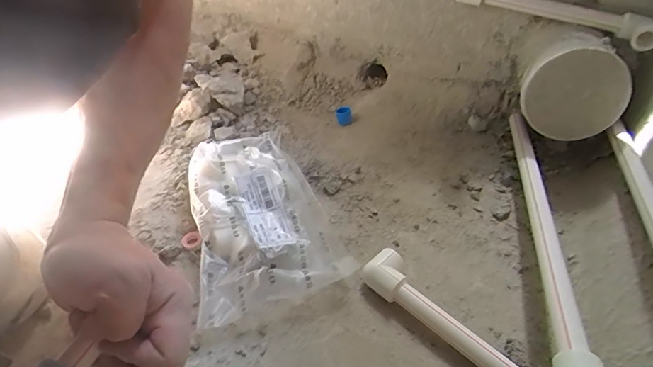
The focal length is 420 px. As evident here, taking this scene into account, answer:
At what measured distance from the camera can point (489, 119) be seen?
0.638 m

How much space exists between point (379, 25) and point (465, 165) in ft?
0.849

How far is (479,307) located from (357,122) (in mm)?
336

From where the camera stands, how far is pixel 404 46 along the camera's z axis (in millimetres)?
653

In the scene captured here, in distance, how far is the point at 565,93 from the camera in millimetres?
477

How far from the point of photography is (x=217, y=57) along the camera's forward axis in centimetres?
69.1

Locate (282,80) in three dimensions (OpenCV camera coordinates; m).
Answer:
(-0.072, -0.170, 0.687)

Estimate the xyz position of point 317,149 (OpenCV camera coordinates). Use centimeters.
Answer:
(-1.3, -4.9, 59.4)

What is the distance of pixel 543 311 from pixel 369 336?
0.179 metres

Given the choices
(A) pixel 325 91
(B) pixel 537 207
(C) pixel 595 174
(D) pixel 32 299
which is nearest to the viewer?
(D) pixel 32 299

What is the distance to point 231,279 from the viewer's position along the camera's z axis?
39.2cm

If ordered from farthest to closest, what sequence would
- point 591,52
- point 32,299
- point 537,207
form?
point 591,52
point 537,207
point 32,299

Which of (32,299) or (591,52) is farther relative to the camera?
(591,52)

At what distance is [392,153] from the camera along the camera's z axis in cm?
58.1

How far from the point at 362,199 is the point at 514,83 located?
0.293 m

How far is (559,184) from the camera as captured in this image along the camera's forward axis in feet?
1.779

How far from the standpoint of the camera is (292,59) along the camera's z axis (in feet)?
2.343

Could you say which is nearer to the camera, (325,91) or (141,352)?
(141,352)

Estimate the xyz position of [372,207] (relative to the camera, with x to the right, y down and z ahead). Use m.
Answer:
(0.055, 0.029, 0.506)

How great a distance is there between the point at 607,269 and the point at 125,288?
44.2cm

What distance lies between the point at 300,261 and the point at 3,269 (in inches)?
10.11

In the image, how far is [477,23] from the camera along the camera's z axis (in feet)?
1.951

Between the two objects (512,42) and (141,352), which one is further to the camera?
(512,42)
